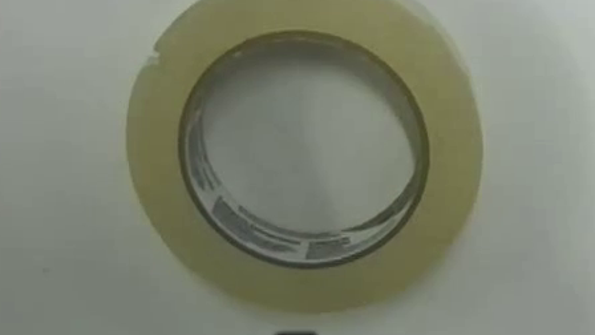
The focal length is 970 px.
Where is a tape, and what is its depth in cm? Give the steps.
Pixel: (454, 146)
Opposite edges: (150, 56), (464, 226)
Span in pixels = sqrt((464 - 150)^2 + (226 - 56)^2) = 357 px
Actual span: about 11.6 cm
Distance from the camera = focal length * actual span / span in pixels = 970 * 11.6 / 357 = 31.5 cm
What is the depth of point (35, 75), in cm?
33.2
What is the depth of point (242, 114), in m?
0.336
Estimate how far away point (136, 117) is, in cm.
31.4
